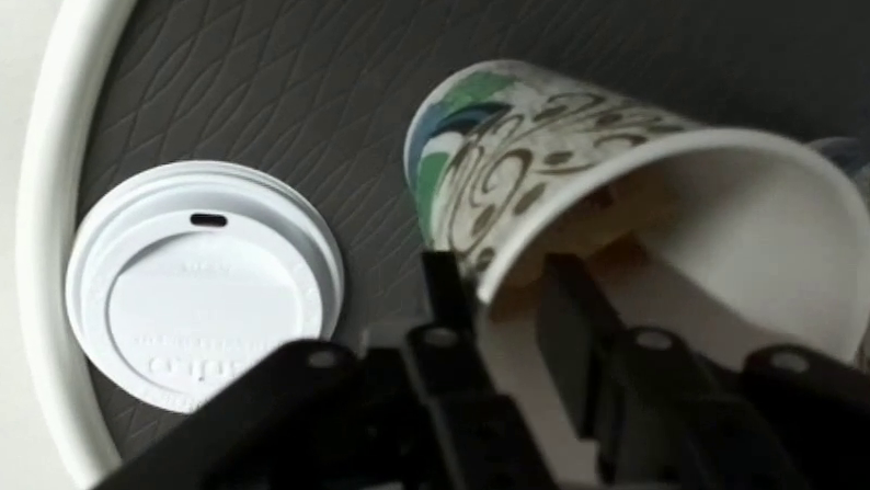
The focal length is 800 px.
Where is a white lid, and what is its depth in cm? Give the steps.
Position in the image: (204, 272)
Edges: (77, 339), (314, 210)
Size in pixels = sqrt((314 - 77)^2 + (339 - 210)^2) = 270 px
True size ≈ 8.7 cm
Distance from the camera = focal length * true size / size in pixels = 800 * 8.7 / 270 = 25.8 cm
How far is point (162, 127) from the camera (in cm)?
25.3
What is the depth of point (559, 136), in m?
0.168
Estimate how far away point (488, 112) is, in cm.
20.6
